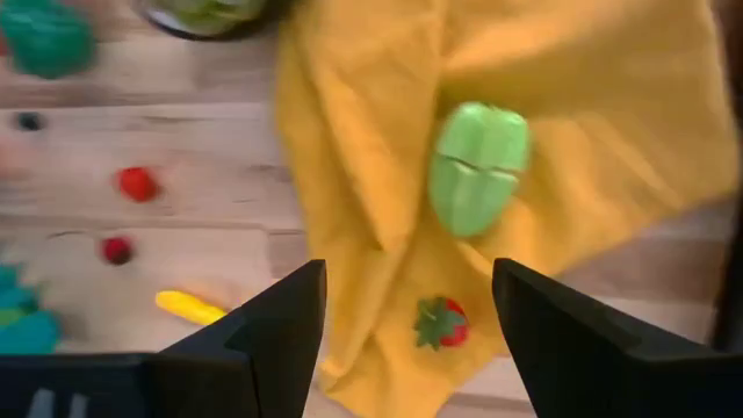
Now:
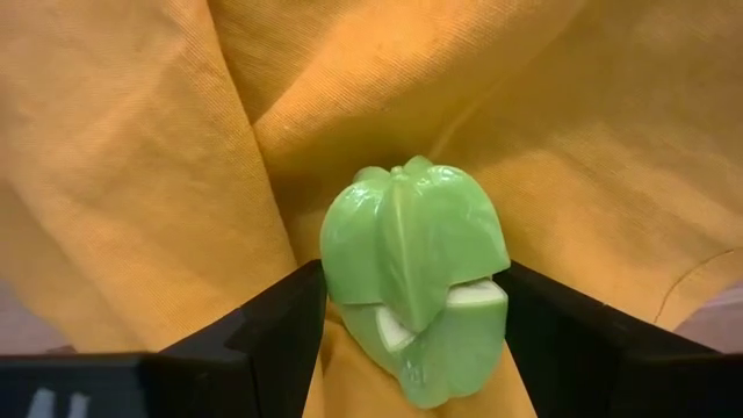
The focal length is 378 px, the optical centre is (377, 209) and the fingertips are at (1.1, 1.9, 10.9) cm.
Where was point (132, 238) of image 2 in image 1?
[356, 100]
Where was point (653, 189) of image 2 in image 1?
[623, 154]
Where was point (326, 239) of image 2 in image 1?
[448, 126]
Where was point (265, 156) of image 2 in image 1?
[441, 77]
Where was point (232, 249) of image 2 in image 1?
[403, 119]
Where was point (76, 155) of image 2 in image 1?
[350, 49]
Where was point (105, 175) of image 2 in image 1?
[358, 64]
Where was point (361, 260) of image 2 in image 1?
[460, 139]
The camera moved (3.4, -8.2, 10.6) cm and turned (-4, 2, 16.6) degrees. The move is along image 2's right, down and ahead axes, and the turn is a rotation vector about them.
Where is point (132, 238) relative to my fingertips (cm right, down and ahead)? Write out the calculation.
In image 1: (356, 100)
Lens distortion: small
With the camera's turn undone = (356, 100) rotated by (4, -2, -16.6) degrees = (307, 84)
Disparity in x = 307 - 132 = 175 px
Pixels from centre = 307 - 377 = -70 px
Depth = (focal length * move right - pixels from centre * move ahead) / disparity = (378 * 3.4 - (-70) * 10.6) / 175 = (1285.2 - (-742)) / 175 = 2027.2 / 175 = 11.6 cm
Right of the camera = (x - centre x) * depth / focal length = (132 - 377) * 11.6 / 378 = -7.5 cm
Down from the camera = (y - centre y) * depth / focal length = (238 - 209) * 11.6 / 378 = 0.9 cm
From the fingertips = (right, down, depth) - fingertips = (-7.5, 0.9, 11.6) - (1.1, 1.9, 10.9) = (-8.6, -1.0, 0.7) cm
If I closed now, would that point be between the fingertips? no
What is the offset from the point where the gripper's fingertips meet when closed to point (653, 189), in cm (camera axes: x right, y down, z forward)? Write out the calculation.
In image 1: (623, 154)
Lens distortion: small
With the camera's turn undone = (623, 154) rotated by (4, -2, -16.6) degrees = (580, 62)
Disparity in y = 62 - 189 = -127 px
Pixels from centre = 62 - 209 = -147 px
Depth = (focal length * move down - pixels from centre * move ahead) / disparity = (378 * (-8.2) - (-147) * 10.6) / (-127) = (-3099.6 - (-1558.2)) / (-127) = -1541.4 / (-127) = 12.1 cm
Right of the camera = (x - centre x) * depth / focal length = (653 - 377) * 12.1 / 378 = 8.8 cm
Down from the camera = (y - centre y) * depth / focal length = (189 - 209) * 12.1 / 378 = -0.6 cm
From the fingertips = (right, down, depth) - fingertips = (8.8, -0.6, 12.1) - (1.1, 1.9, 10.9) = (7.7, -2.5, 1.2) cm
If I closed now, would that point be between the fingertips? no
